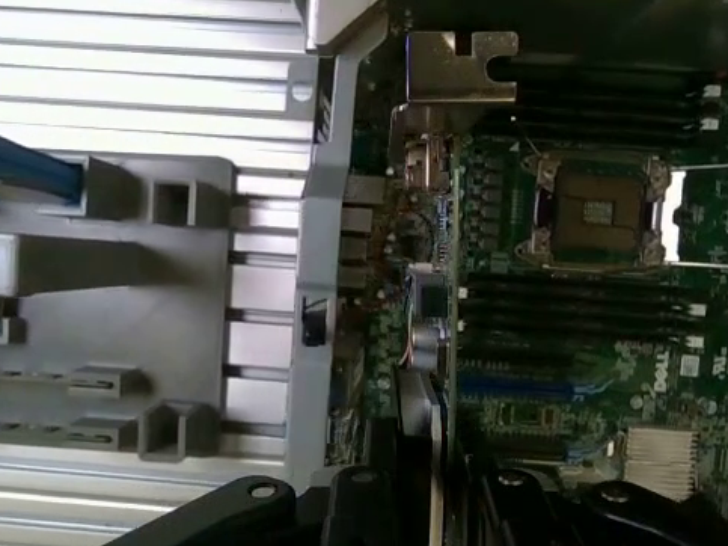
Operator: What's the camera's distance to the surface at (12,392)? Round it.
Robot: The depth is 42 centimeters.
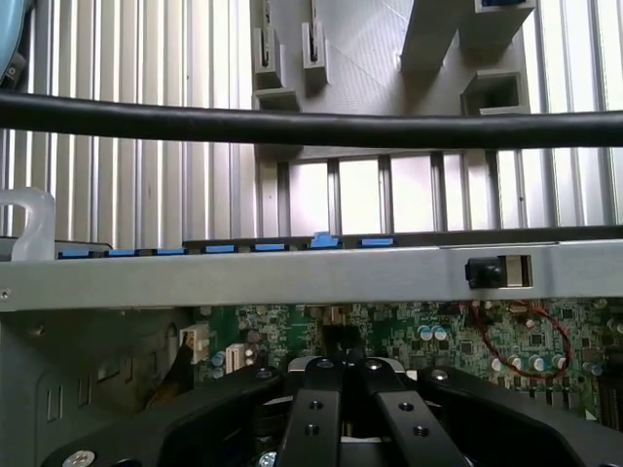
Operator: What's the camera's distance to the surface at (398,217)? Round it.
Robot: The depth is 29 centimeters.
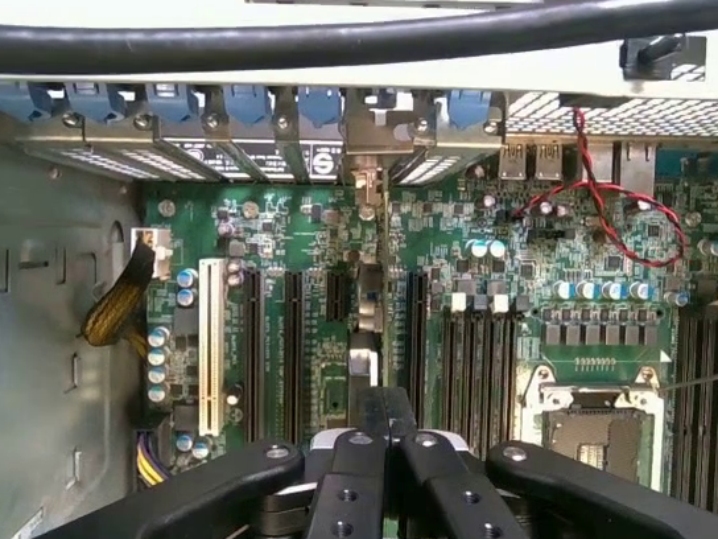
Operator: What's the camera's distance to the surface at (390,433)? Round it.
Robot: The depth is 12 centimeters.
